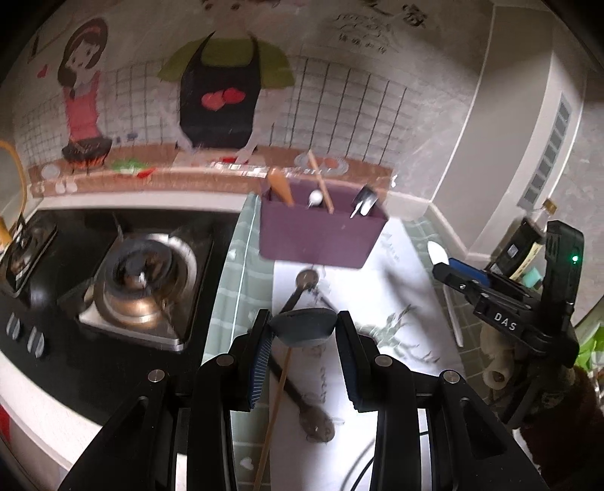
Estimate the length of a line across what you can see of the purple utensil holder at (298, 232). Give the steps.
Physical size ≈ 17.7 cm
Edges: (260, 216), (381, 229)
Size in pixels = sqrt((381 - 260)^2 + (229 - 216)^2) = 122 px
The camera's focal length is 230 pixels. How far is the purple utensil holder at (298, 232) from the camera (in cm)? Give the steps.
Depth = focal length * physical size / size in pixels = 230 * 17.7 / 122 = 33.4 cm
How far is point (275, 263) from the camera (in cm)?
36.8
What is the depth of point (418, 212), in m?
0.546
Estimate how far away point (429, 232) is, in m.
0.504
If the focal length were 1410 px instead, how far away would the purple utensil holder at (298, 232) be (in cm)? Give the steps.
Depth = focal length * physical size / size in pixels = 1410 * 17.7 / 122 = 204.6 cm
